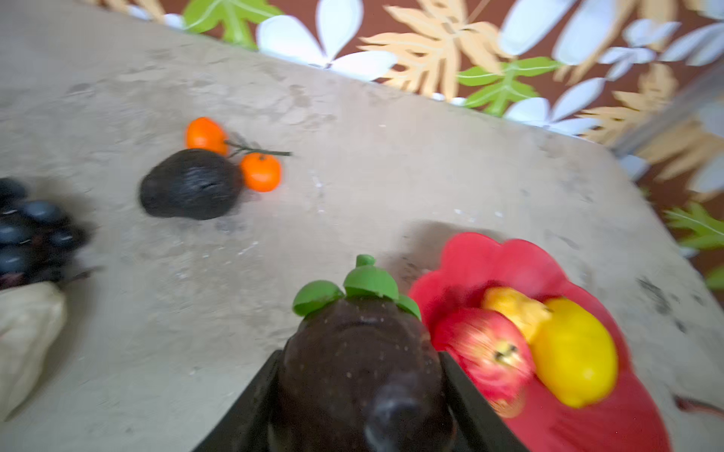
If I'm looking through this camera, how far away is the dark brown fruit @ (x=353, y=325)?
Estimated at 7.4 centimetres.

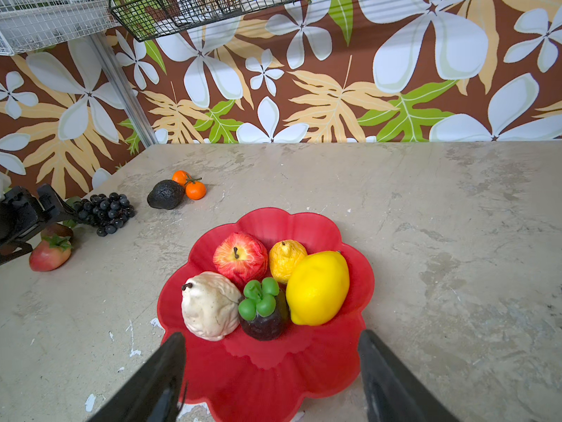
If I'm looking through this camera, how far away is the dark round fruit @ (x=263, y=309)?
Estimated at 24.9 centimetres.

